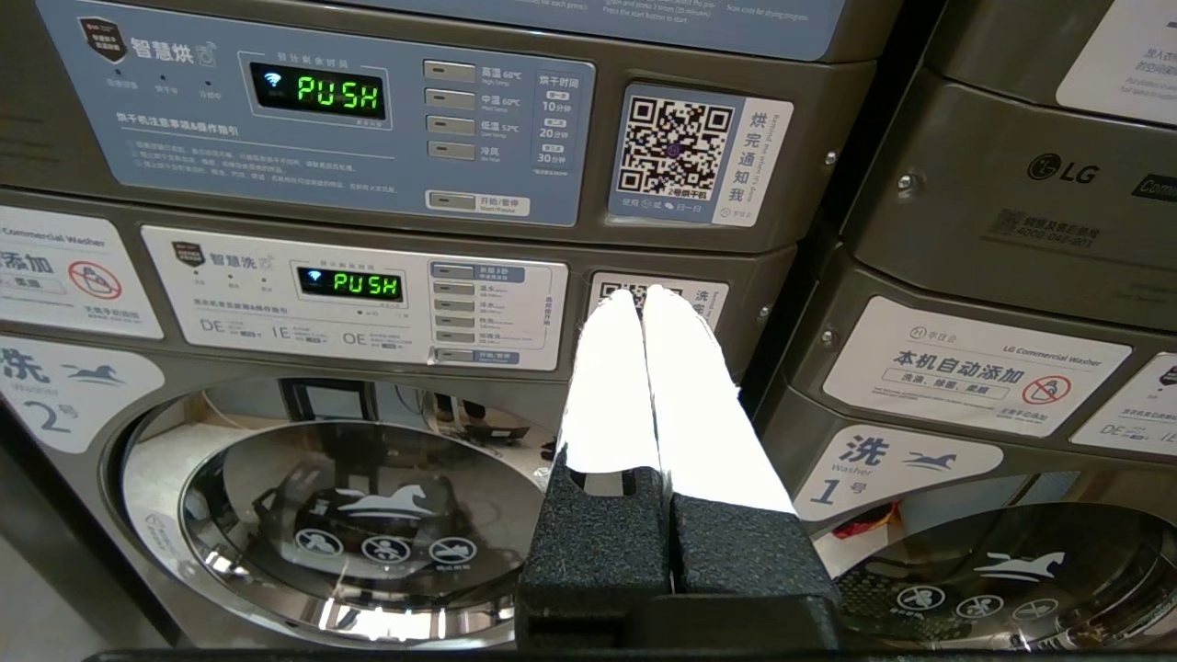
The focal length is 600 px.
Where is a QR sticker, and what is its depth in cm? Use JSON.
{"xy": [676, 130], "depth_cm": 35.3}
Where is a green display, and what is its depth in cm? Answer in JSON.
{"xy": [291, 88], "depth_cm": 32.9}
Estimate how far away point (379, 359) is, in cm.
46.3
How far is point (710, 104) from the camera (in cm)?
34.3
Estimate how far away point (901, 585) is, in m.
0.687
